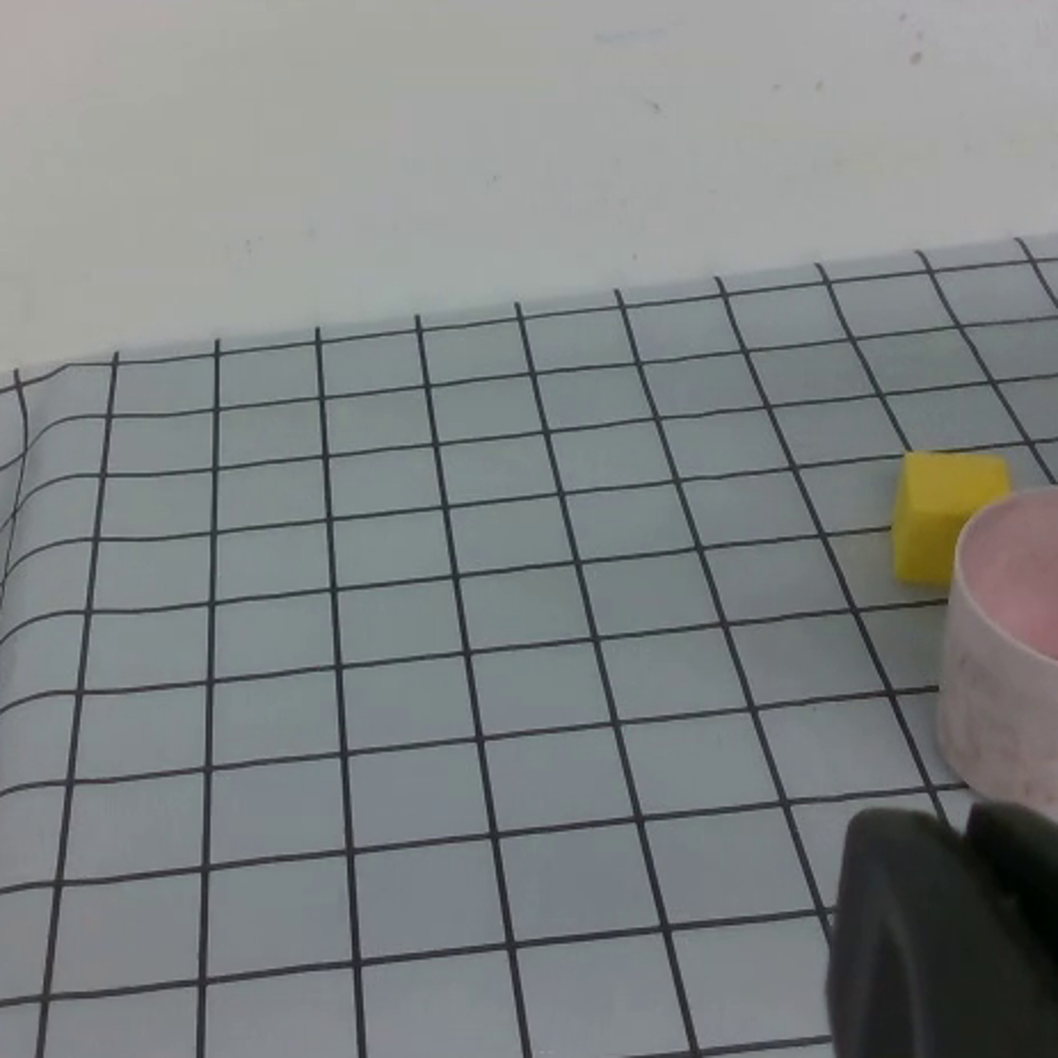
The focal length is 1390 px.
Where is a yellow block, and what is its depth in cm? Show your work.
Pixel: (942, 485)
Endpoints: (946, 584), (953, 454)
Size in pixels = √((953 - 946)² + (584 - 454)²) = 130 px
Real size ≈ 5.3 cm
Depth = focal length · real size / size in pixels = 1390 · 5.3 / 130 = 56.7 cm
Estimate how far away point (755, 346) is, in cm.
70.1
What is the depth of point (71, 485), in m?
0.66
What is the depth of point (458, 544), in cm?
61.0
